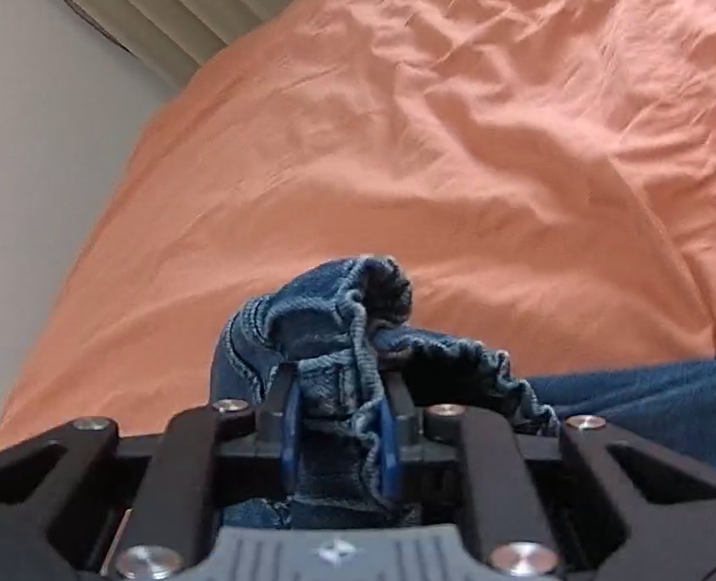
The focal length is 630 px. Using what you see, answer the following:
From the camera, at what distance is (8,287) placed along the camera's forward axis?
1384mm

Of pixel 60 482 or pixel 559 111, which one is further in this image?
pixel 559 111

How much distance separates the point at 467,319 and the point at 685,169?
0.476 ft

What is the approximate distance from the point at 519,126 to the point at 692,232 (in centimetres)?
16.0

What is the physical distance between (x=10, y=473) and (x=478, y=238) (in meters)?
0.336

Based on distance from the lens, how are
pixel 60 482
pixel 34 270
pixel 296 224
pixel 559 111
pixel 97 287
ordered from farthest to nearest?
pixel 34 270
pixel 97 287
pixel 296 224
pixel 559 111
pixel 60 482

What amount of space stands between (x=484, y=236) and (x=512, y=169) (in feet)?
0.178

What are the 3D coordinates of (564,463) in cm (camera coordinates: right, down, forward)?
(3.0, 2.5, 8.7)

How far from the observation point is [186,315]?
0.569m

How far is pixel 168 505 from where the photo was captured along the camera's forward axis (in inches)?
2.71

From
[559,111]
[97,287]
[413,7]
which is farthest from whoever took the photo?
[97,287]

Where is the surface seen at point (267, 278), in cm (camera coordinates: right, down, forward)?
(-7.4, -0.9, 52.2)

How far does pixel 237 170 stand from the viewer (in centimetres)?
73.3

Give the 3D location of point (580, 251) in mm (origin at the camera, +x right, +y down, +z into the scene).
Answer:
(118, -19, 325)

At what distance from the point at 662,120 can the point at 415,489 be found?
0.307 m

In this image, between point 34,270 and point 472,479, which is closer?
point 472,479

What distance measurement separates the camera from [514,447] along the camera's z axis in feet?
0.281

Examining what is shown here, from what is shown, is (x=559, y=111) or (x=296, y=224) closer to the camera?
(x=559, y=111)

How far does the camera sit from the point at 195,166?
834 millimetres

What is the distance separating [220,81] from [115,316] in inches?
18.97

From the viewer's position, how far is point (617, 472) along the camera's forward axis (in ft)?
0.248

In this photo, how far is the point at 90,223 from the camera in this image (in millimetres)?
1610

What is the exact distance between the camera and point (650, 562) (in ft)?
0.186
